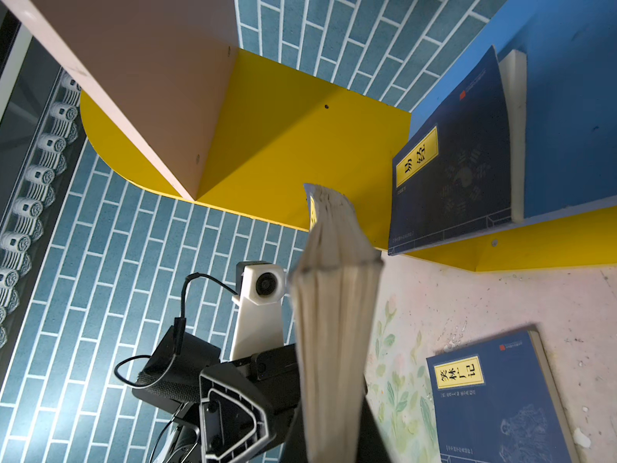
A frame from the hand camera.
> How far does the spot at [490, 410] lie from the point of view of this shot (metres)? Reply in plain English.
Seen from the camera, the spot at [490, 410] lies at a depth of 0.289 m.
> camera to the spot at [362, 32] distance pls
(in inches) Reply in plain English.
In this image, the depth of the spot at [362, 32] is roughly 19.0 in.
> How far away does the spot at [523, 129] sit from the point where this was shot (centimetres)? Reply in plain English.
Measured from the camera, the spot at [523, 129] is 18.0 cm away.
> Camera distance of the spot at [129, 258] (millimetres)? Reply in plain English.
Seen from the camera, the spot at [129, 258] lies at a depth of 701 mm.
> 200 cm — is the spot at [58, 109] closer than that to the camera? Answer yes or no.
Yes
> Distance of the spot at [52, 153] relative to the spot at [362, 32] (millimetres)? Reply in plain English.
A straight line from the spot at [362, 32] to the spot at [52, 153] would be 780 mm long.
